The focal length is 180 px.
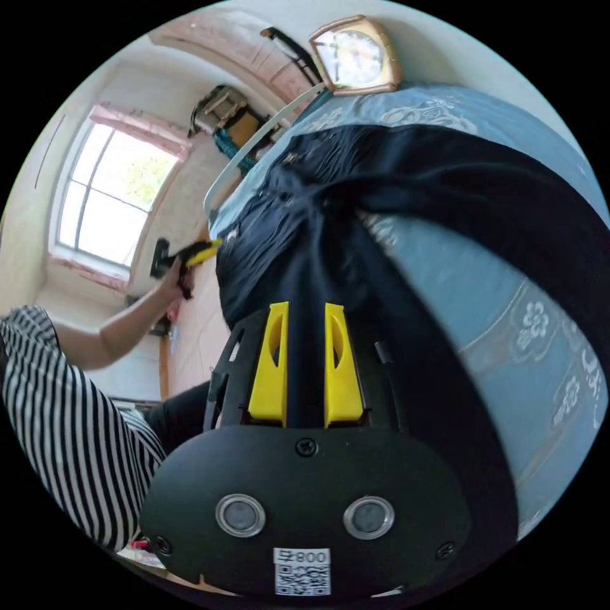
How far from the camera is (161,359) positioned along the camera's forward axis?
9.095 ft

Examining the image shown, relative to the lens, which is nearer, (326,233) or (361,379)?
(361,379)

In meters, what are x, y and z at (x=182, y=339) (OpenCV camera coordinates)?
(-2.013, 0.443, 2.443)

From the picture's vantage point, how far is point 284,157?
1.436 ft

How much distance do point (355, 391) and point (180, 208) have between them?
3.47 metres

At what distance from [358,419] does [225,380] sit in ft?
0.19

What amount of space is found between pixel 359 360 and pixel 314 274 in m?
0.18

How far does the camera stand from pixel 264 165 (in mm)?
588

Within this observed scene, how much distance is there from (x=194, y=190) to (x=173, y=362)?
9.489 ft

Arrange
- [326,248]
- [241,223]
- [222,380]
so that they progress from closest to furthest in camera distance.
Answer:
[222,380] → [326,248] → [241,223]

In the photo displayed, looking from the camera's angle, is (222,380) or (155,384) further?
(155,384)

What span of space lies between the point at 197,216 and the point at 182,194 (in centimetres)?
48.7

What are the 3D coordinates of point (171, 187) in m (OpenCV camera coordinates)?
(-2.093, -1.900, 1.871)

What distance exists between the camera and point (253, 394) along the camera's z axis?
0.214ft

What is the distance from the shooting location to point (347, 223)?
241 mm

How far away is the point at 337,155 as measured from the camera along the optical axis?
302 mm

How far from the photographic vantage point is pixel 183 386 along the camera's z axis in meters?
2.10

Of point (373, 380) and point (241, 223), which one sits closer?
point (373, 380)

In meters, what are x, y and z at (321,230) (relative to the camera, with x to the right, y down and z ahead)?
(0.019, -0.122, 0.253)

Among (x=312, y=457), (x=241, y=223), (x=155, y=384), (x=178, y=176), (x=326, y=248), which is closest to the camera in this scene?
(x=312, y=457)

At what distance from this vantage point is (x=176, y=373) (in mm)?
2370

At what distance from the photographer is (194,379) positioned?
6.229 ft
